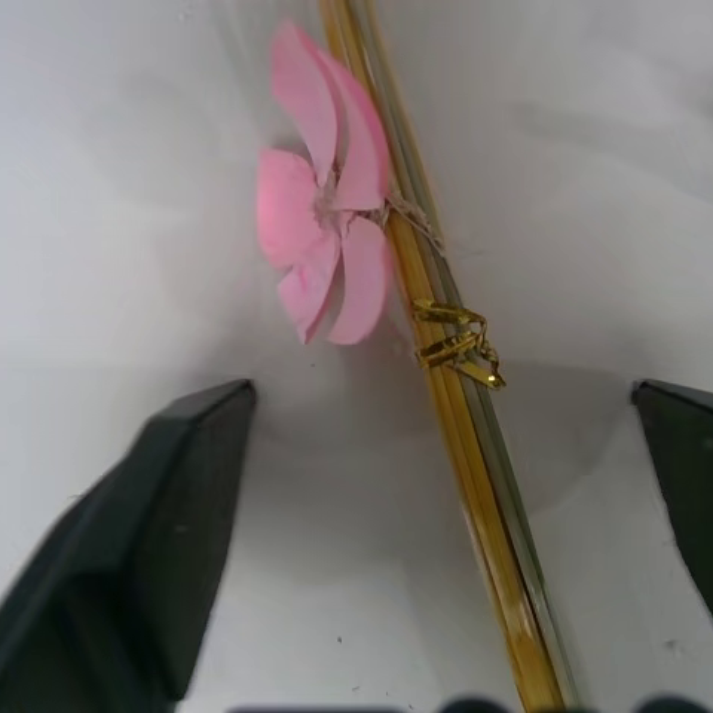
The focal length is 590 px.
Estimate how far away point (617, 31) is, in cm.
11.6
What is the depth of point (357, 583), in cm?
10.9
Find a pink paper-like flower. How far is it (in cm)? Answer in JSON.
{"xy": [314, 226], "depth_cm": 10.0}
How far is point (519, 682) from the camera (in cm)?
9.3
